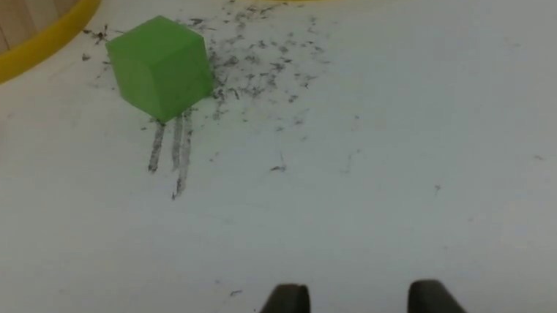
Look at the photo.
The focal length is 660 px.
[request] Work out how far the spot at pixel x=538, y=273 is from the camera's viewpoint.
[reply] 0.252 meters
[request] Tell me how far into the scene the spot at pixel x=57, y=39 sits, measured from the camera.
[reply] 0.394 meters
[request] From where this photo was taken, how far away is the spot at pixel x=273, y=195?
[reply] 0.296 meters
